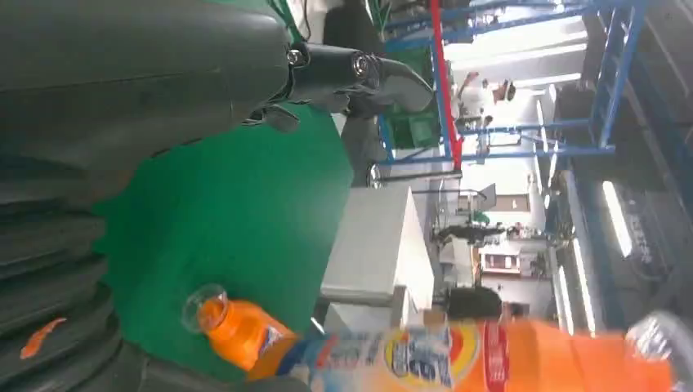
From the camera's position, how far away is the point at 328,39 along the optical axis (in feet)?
2.76

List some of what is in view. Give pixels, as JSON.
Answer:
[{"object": "held bottle", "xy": [523, 355]}]
